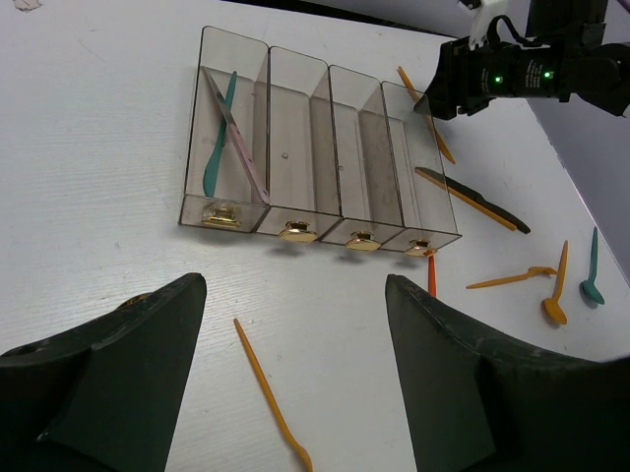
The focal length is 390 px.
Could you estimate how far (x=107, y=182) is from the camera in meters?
0.387

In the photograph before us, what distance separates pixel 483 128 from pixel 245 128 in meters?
0.439

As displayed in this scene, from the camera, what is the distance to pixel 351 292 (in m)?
0.445

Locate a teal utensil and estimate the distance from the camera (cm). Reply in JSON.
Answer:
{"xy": [218, 148], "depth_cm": 44.7}

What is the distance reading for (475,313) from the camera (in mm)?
505

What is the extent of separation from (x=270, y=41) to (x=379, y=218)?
0.305 meters

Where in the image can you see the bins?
[265,129]

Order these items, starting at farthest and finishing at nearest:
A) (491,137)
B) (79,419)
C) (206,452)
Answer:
(491,137) > (206,452) > (79,419)

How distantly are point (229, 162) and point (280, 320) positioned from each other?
18.9cm

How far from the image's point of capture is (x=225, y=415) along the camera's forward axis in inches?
13.66

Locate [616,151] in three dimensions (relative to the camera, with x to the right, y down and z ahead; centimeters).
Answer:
(57.9, -16.5, 71.6)

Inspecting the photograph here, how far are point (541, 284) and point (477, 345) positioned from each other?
59.2cm

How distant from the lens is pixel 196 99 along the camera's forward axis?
0.459 m

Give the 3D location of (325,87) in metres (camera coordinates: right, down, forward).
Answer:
(0.023, -0.199, 0.501)

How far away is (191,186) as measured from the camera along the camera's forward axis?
420 millimetres

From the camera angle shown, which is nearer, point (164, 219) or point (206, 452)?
point (206, 452)

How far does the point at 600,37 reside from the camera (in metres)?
0.422

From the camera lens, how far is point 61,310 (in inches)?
12.97

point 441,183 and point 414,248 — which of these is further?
point 441,183
